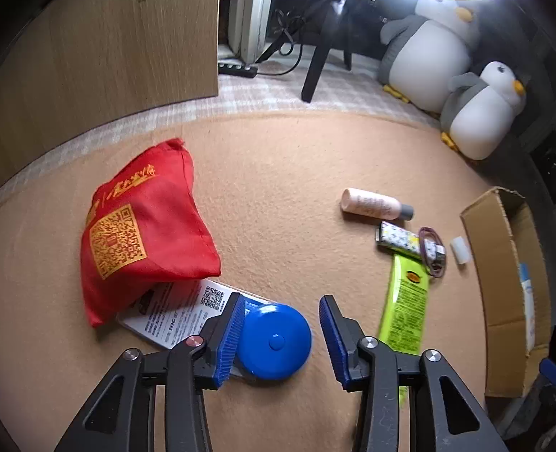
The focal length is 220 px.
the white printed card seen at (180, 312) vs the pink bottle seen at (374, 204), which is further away The pink bottle.
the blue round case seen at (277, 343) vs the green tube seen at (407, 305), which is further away The green tube.
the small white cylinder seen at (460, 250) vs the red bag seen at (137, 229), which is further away The small white cylinder.
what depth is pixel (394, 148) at 24.0 cm.
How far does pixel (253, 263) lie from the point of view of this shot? 15.7 cm.
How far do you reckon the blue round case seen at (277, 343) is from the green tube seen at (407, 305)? 10.7 cm.
